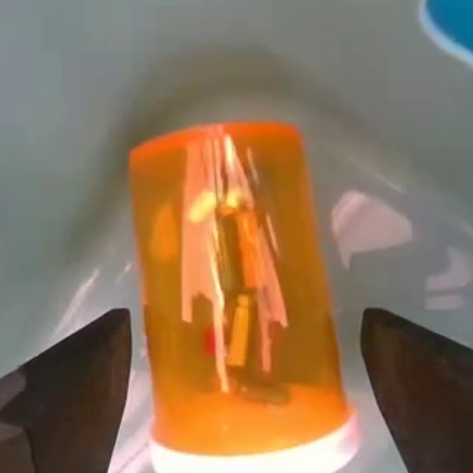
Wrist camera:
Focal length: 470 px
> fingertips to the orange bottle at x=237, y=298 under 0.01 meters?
Nope.
